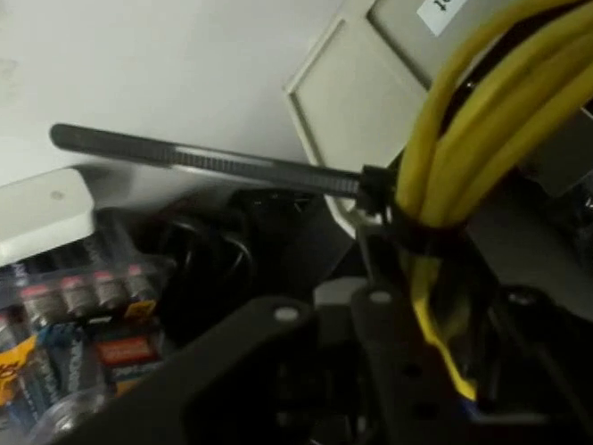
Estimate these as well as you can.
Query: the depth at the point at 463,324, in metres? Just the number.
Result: 0.149
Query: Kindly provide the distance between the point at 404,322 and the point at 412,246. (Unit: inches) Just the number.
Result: 1.6
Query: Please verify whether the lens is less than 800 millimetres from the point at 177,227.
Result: yes
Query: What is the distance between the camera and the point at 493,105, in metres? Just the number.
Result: 0.141
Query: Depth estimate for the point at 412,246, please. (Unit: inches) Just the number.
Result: 6.1
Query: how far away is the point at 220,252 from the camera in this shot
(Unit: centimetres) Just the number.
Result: 32.2
